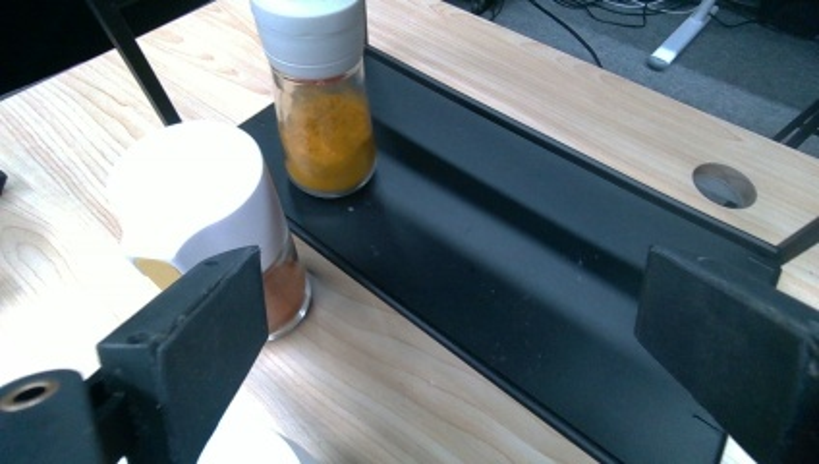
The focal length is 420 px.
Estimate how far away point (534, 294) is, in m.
0.271
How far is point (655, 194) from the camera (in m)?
0.316
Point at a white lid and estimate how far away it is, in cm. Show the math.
Position in the image: (311, 29)
Opposite edges: (261, 39), (364, 39)
Span in pixels = 364 - 261 = 103 px
Physical span ≈ 5.2 cm
Depth = focal length · physical span / span in pixels = 420 · 5.2 / 103 = 21.2 cm
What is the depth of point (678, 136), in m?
0.379
